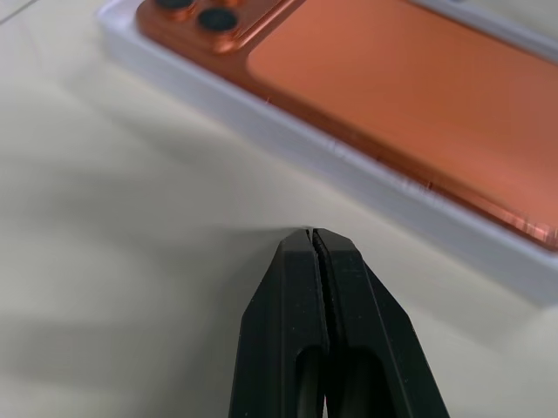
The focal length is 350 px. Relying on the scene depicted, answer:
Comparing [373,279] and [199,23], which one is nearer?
[373,279]

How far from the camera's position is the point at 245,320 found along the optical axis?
0.065m

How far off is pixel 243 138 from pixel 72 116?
57mm

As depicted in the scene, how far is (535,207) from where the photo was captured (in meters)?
0.088

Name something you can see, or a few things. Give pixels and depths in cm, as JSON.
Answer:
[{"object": "white box", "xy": [288, 148], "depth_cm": 10.6}]

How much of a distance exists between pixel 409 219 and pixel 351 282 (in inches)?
1.76

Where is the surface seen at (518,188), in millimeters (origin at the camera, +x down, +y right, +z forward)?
(-6, 64, 90)

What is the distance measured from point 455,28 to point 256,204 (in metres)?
0.099

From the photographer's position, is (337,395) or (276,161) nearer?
(337,395)

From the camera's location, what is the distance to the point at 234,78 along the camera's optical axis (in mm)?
103

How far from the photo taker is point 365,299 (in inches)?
2.53

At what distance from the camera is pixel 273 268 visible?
0.245 ft

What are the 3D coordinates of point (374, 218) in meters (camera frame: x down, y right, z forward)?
(0.002, 0.030, 0.107)

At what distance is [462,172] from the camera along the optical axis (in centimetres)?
9.2

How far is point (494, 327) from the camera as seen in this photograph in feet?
0.316

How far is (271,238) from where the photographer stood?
98 millimetres

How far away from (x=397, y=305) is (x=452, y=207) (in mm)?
40

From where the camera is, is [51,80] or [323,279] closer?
[323,279]
